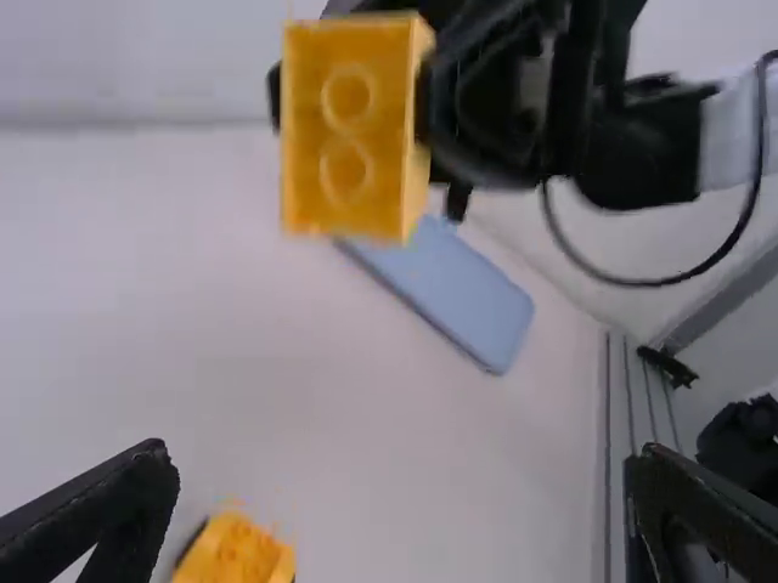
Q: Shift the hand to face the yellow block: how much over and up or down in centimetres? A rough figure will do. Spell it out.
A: Left one centimetre, up six centimetres
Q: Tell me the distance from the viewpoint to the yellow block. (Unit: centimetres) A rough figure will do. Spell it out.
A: Eleven centimetres
